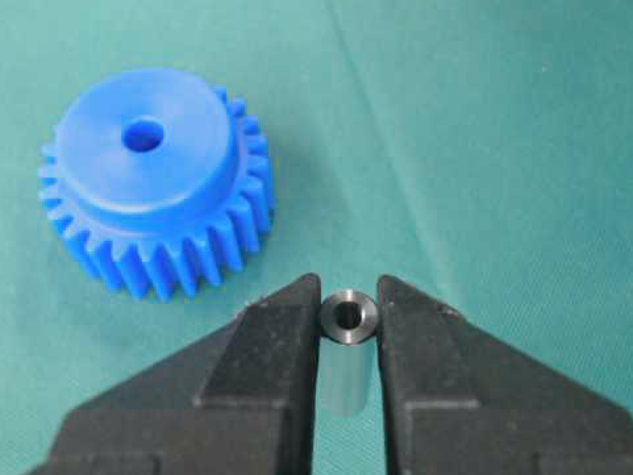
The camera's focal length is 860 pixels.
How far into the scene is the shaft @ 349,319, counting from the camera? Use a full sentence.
The photo places the shaft @ 349,319 at a depth of 0.145 metres.

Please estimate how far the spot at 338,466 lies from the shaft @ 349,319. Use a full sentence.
From the spot at 338,466 to the shaft @ 349,319 it is 0.139 metres.

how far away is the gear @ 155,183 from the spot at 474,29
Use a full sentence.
The distance separating the spot at 474,29 and the gear @ 155,183 is roughly 0.163 metres.

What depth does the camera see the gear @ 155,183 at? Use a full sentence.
Relative to the camera, the gear @ 155,183 sits at a depth of 0.275 metres.

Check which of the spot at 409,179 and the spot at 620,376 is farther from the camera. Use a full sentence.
Given the spot at 409,179 and the spot at 620,376, the farther one from the lens is the spot at 409,179.

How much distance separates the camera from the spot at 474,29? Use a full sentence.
Relative to the camera, the spot at 474,29 sits at a depth of 0.363 metres.

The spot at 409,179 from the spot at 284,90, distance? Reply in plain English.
Straight-line distance, the spot at 409,179 to the spot at 284,90: 0.066 metres.

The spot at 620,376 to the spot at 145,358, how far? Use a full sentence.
As the crow flies, the spot at 620,376 to the spot at 145,358 is 0.161 metres.

